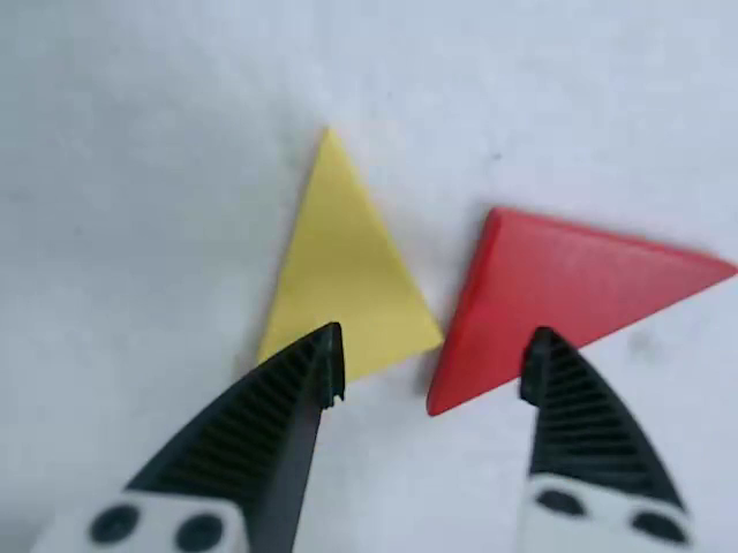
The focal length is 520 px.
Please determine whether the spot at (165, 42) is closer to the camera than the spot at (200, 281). Yes
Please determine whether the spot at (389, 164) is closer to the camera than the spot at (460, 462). Yes
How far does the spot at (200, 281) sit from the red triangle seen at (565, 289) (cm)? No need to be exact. roughly 10 centimeters
